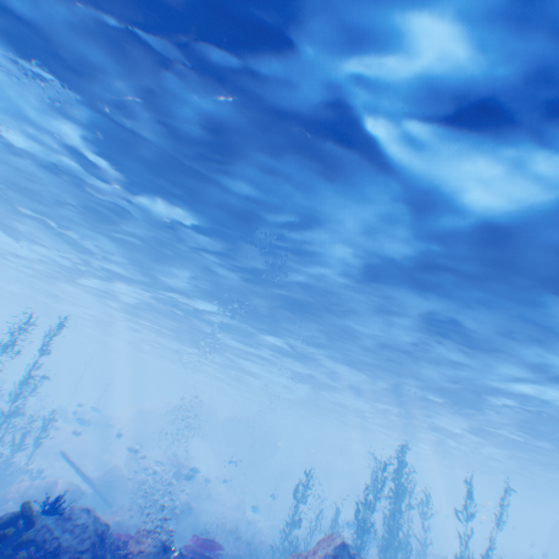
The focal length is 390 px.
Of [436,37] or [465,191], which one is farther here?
[465,191]

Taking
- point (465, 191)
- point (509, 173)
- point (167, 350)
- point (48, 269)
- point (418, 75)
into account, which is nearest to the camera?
point (418, 75)

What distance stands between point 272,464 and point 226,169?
41501 mm

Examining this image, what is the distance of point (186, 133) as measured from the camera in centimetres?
1132

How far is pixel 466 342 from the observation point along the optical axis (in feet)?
50.9

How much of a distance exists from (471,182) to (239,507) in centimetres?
3024

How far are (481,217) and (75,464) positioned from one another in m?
20.6

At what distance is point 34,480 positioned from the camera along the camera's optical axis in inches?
637

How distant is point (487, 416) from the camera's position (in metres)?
23.2

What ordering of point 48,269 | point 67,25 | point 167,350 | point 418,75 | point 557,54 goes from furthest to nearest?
point 167,350
point 48,269
point 67,25
point 418,75
point 557,54

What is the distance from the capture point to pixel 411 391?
2438 centimetres

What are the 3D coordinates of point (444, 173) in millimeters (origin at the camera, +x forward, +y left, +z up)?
(8893, -3773, 2343)

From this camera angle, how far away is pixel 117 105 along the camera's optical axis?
1147 centimetres

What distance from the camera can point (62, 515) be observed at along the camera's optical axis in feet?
27.0

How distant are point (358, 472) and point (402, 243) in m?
53.6

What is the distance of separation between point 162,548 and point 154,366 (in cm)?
6078

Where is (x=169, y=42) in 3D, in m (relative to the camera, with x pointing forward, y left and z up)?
(9.01, 2.26, 4.90)

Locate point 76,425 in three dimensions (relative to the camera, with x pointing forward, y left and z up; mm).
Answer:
(37694, 19345, -14175)

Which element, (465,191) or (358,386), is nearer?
(465,191)

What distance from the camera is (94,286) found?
30724 mm

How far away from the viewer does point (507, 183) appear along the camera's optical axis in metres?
8.43

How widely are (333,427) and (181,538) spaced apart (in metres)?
43.8
